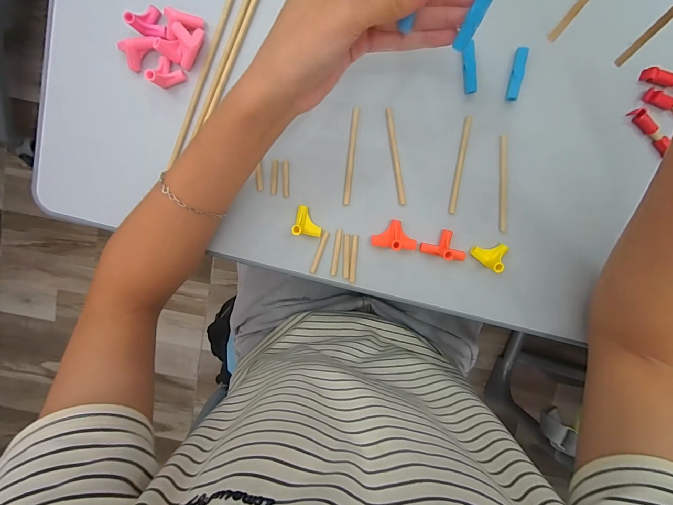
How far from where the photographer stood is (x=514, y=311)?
33.1 cm

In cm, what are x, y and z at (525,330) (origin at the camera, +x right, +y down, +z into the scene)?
(18.1, 7.5, 33.1)

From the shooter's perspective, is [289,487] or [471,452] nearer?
[289,487]

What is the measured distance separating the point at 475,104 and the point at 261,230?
0.743ft

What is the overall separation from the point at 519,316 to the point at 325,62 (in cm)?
28.2

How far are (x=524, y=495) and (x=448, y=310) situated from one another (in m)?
0.15

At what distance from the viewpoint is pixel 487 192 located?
1.048 ft

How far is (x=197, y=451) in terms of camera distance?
25.0 cm

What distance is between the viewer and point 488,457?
10.65 inches

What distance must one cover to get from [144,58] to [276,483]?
0.35 m

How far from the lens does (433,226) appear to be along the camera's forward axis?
32.5 cm

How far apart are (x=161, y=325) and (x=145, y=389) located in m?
0.92

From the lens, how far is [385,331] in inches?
18.66

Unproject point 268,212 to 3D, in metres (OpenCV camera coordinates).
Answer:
(-0.064, -0.038, 0.326)

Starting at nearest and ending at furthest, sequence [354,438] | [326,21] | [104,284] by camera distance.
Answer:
[326,21]
[354,438]
[104,284]

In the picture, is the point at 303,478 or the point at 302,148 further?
the point at 302,148

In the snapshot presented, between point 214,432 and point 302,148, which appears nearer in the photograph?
point 214,432

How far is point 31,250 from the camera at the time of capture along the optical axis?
1074 millimetres

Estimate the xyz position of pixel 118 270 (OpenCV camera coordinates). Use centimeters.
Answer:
(-18.0, 1.5, 28.4)

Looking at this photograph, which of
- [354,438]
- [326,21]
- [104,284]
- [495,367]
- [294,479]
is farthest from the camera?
[495,367]

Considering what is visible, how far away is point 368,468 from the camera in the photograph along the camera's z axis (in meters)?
0.24

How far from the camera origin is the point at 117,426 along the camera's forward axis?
8.77 inches

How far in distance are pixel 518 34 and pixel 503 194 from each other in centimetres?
13.8
